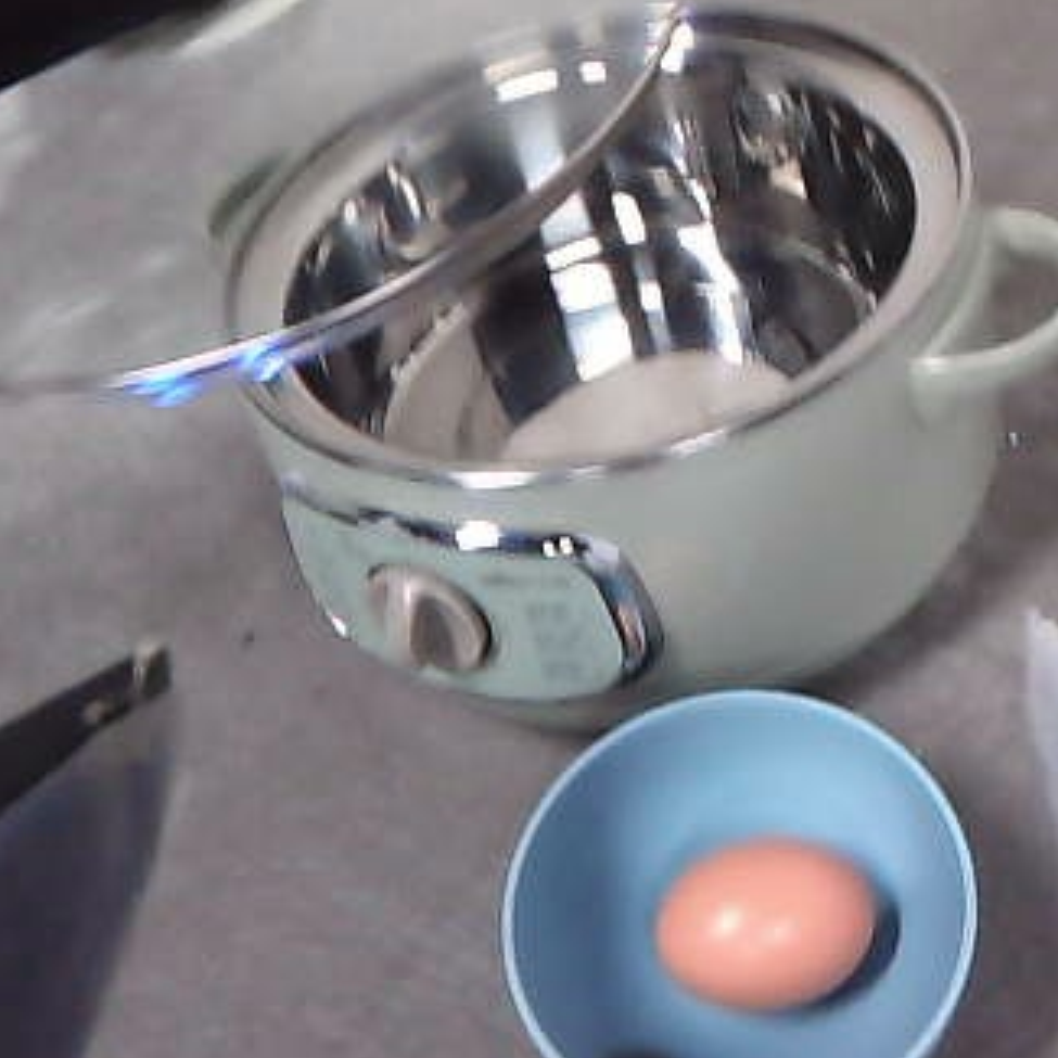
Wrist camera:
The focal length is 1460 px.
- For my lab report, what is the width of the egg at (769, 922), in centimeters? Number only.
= 5.9
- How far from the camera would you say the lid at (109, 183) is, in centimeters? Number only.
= 43.9
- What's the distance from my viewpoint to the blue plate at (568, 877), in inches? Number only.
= 15.8
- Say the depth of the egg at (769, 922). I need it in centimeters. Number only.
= 38.3
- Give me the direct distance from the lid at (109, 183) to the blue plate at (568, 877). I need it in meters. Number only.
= 0.242
